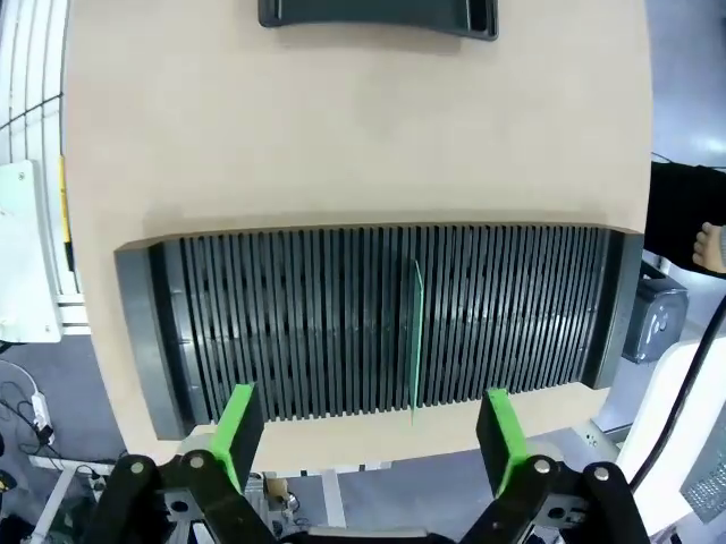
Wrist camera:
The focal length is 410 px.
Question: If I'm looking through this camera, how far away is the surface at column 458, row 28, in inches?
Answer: Estimated at 10.9 inches.

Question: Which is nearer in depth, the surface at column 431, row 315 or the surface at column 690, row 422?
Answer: The surface at column 431, row 315 sits closer.

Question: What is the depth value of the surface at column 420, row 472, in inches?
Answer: 64.0 inches or so.

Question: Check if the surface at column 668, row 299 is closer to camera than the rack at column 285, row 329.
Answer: no

